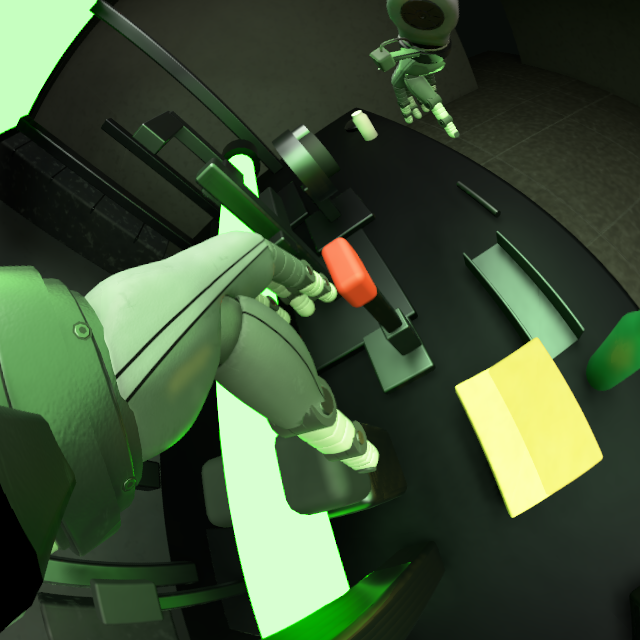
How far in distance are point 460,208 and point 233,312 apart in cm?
56.3

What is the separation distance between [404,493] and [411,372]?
0.598 feet

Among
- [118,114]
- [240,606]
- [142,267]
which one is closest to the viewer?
[142,267]

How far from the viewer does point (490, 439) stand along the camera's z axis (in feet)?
0.83

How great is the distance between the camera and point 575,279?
305 mm

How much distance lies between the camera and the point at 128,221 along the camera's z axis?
54.18 inches

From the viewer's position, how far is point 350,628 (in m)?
0.10

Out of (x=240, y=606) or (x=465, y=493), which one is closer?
(x=465, y=493)

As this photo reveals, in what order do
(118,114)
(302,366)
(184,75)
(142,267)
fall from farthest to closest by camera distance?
1. (118,114)
2. (184,75)
3. (302,366)
4. (142,267)

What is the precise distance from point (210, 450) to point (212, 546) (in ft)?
0.78

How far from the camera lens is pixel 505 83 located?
5.322ft

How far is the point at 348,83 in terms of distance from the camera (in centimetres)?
172.5

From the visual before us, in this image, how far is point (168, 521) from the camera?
56.8cm

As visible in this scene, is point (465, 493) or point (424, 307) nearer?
point (465, 493)

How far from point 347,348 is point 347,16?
8.329 feet

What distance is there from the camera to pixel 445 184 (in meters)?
0.54

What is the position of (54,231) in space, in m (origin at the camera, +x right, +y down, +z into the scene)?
(-1.655, -0.552, 1.111)

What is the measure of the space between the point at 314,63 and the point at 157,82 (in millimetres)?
1241

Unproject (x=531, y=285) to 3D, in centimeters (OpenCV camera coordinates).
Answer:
(33.2, -5.4, 34.7)

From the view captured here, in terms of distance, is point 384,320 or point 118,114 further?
point 118,114

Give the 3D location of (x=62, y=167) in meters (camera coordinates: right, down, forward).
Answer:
(-1.541, -0.913, 0.972)

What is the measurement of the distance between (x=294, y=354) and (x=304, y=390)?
0.01m

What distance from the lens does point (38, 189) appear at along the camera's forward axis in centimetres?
88.2
